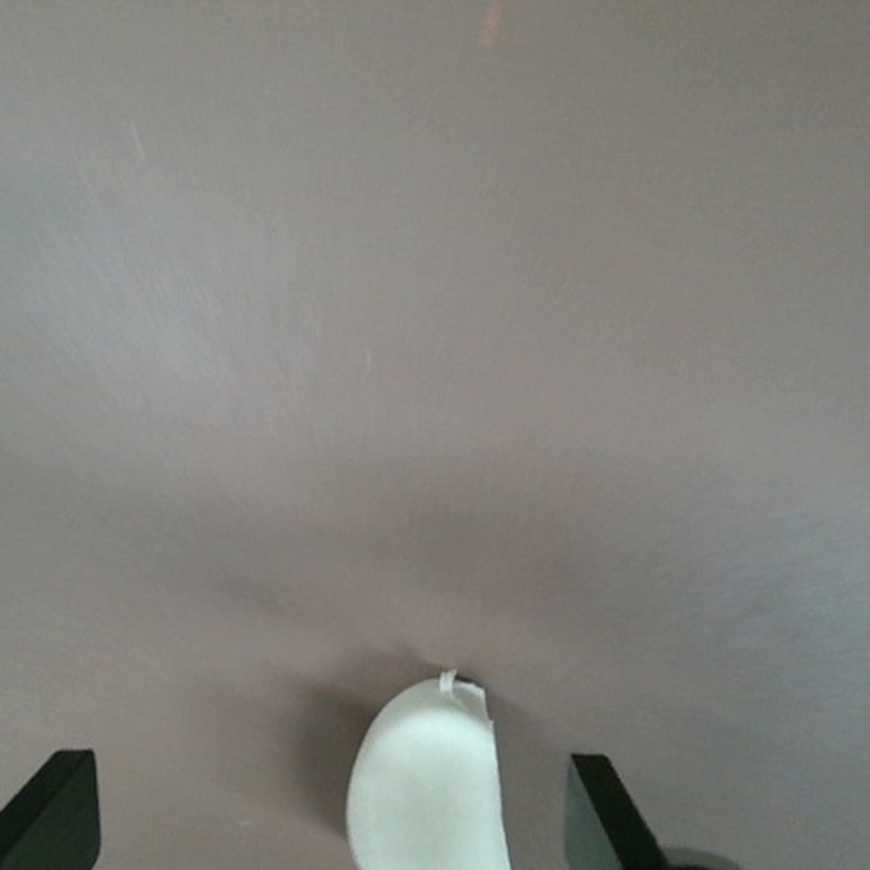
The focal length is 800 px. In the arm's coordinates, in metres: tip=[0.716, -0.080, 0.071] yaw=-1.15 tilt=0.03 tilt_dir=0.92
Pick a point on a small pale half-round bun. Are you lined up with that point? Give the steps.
Small pale half-round bun: pixel (426, 834)
Where the gripper would land: (351, 691)
Error right in the picture ≈ 0.020 m
Error up in the picture ≈ -0.028 m
Picture right, in the arm's axes = (cos(yaw), sin(yaw)) = (cos(-1.15), sin(-1.15)) = (0.408, -0.913)
Picture up, in the arm's axes = (-sin(yaw), cos(yaw)) = (0.913, 0.408)
Move = error right × picture right + error up × picture up = 0.020 × (0.408, -0.913) + (-0.028) × (0.913, 0.408) = (-0.017, -0.030) m
Target = tip + move = (0.716, -0.080) + (-0.017, -0.030) = (0.699, -0.110) m
Distance to move = √((-0.017)² + (-0.030)²) = 0.034 m
Lined up (within 0.02 m)? 0.034 ≥ 0.02, so no
